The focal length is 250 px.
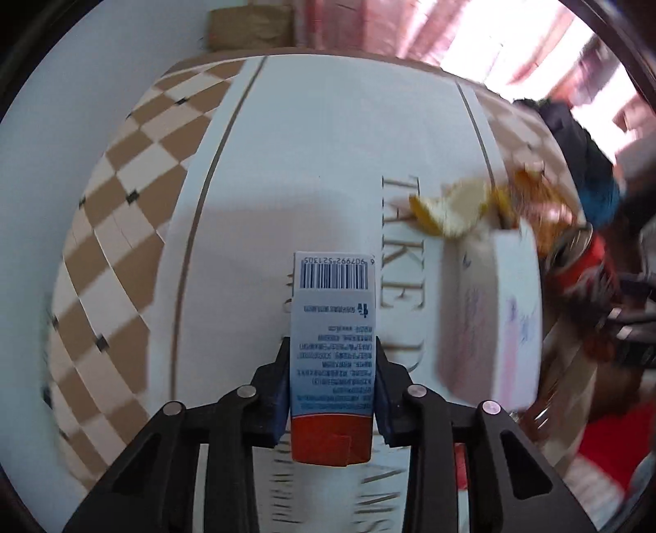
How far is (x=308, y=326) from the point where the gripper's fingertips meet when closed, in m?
0.044

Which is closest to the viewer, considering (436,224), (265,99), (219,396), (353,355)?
(353,355)

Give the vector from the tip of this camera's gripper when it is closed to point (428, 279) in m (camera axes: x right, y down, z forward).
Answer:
(0.056, -0.033, 0.001)

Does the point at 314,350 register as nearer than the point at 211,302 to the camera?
Yes

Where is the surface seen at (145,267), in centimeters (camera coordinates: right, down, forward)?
(-11.2, -0.6, 12.5)

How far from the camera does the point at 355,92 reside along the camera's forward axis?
166 millimetres

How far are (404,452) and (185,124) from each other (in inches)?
10.72

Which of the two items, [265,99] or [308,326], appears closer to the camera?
[308,326]

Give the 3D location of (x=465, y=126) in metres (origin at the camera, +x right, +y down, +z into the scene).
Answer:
(0.119, -0.131, 0.166)

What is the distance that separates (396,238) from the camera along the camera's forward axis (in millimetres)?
136

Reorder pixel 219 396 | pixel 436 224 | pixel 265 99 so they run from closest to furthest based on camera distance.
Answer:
1. pixel 219 396
2. pixel 436 224
3. pixel 265 99

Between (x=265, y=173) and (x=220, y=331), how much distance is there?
3.78 inches

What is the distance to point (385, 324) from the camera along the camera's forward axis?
12.5cm

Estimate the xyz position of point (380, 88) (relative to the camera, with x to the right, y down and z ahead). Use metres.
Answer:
(0.045, -0.163, 0.170)

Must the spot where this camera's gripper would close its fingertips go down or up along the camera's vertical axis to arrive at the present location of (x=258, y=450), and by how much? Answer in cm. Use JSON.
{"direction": "down", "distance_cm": 5.7}

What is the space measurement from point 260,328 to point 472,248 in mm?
121

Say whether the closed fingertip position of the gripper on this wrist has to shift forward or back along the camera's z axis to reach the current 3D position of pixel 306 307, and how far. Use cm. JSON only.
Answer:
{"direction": "back", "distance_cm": 3.9}

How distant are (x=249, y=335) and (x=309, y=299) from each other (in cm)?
4.9

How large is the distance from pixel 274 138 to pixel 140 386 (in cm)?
18.1

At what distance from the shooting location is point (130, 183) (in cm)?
13.8

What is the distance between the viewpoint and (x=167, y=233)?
13.0 cm

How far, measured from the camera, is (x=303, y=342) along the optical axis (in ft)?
0.291

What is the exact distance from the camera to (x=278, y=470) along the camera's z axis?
0.104 metres

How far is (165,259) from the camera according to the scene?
126 millimetres

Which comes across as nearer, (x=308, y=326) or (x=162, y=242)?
(x=308, y=326)

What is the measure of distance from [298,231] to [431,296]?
81mm

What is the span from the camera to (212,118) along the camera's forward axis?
0.153 metres
